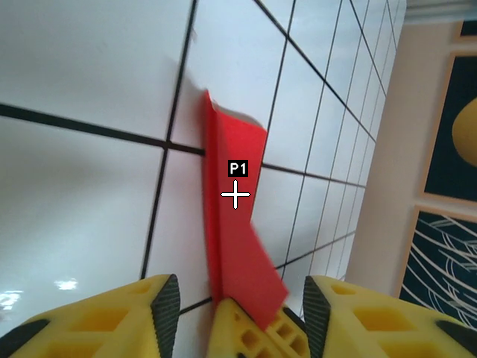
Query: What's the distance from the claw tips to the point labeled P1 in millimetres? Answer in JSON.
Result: {"answer_mm": 81}
